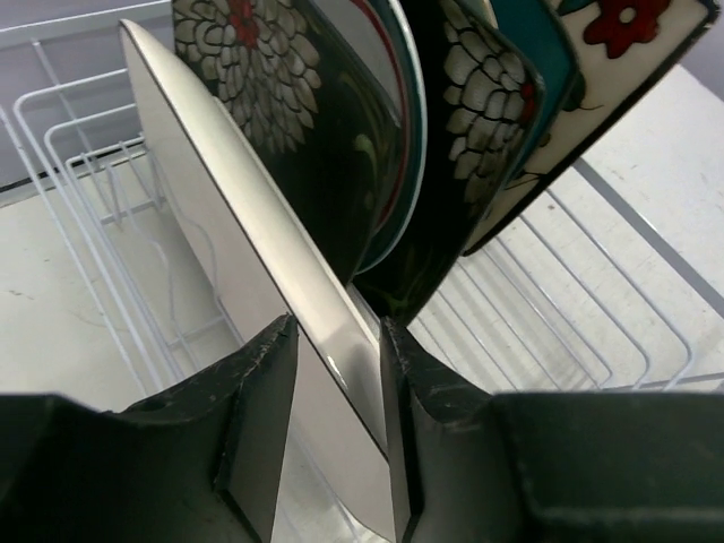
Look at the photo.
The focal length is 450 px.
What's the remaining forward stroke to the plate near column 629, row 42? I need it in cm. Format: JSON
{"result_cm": 18.3}
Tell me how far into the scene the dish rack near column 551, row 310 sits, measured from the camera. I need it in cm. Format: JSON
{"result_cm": 38.3}
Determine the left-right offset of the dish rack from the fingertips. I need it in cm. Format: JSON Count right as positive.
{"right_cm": 17.5}
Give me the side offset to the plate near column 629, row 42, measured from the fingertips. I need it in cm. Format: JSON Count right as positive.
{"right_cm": 16.2}
